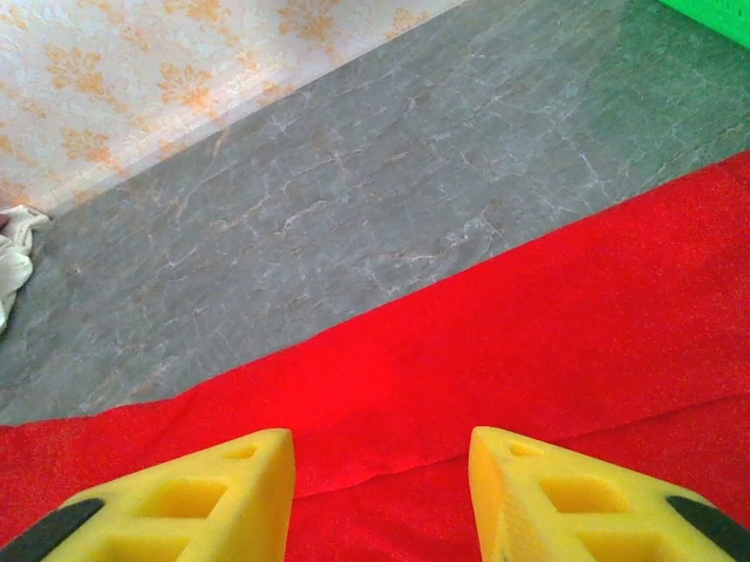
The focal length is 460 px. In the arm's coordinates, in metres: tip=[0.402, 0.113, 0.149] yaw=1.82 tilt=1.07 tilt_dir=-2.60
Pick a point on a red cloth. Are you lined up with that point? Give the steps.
Red cloth: pixel (598, 340)
Spot straight below the gripper: (524, 499)
Offset right in the picture ≈ 0.043 m
Offset up in the picture ≈ 0.063 m
Picture right, in the arm's axes = (cos(yaw), sin(yaw)) = (cos(1.82), sin(1.82)) = (-0.247, 0.969)
Picture up, in the arm's axes = (-sin(yaw), cos(yaw)) = (-0.969, -0.247)
Move = offset right × picture right + offset up × picture up = 0.043 × (-0.247, 0.969) + 0.063 × (-0.969, -0.247) = (-0.072, 0.026) m
New position = tip + move = (0.402, 0.113) + (-0.072, 0.026) = (0.330, 0.139) m
Length of the move = √((-0.072)² + 0.026²) = 0.077 m
Lined up (within 0.02 m)? 0.077 ≥ 0.02, so no
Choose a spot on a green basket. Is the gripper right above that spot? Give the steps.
Green basket: pixel (730, 18)
Spot straight below the gripper: (524, 499)
Offset right in the picture ≈ 0.140 m
Offset up in the picture ≈ 0.210 m
Picture right, in the arm's axes = (cos(yaw), sin(yaw)) = (cos(1.82), sin(1.82)) = (-0.247, 0.969)
Picture up, in the arm's axes = (-sin(yaw), cos(yaw)) = (-0.969, -0.247)
Move = offset right × picture right + offset up × picture up = 0.140 × (-0.247, 0.969) + 0.210 × (-0.969, -0.247) = (-0.238, 0.084) m
New position = tip + move = (0.402, 0.113) + (-0.238, 0.084) = (0.164, 0.197) m
Length of the move = √((-0.238)² + 0.084²) = 0.252 m
Lined up (within 0.02 m)? 0.252 ≥ 0.02, so no
